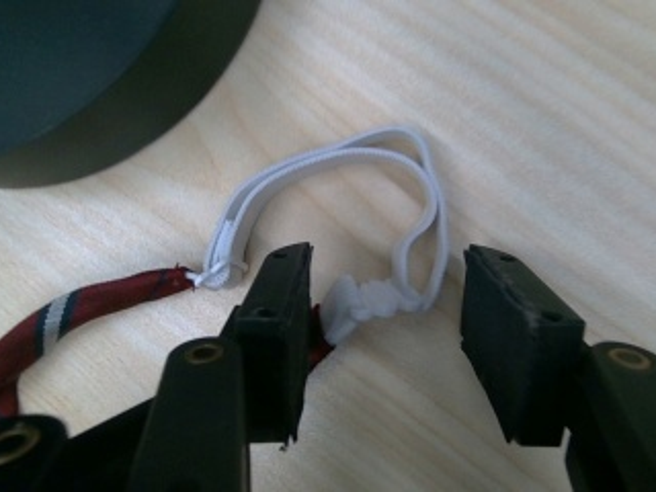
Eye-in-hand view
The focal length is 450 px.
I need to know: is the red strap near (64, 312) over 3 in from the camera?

yes

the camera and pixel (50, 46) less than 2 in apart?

no

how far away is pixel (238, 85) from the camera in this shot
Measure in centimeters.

12.3

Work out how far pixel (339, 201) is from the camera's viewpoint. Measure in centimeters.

11.9

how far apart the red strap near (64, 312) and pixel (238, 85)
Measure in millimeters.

78

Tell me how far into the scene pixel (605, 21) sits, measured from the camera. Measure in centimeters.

11.0

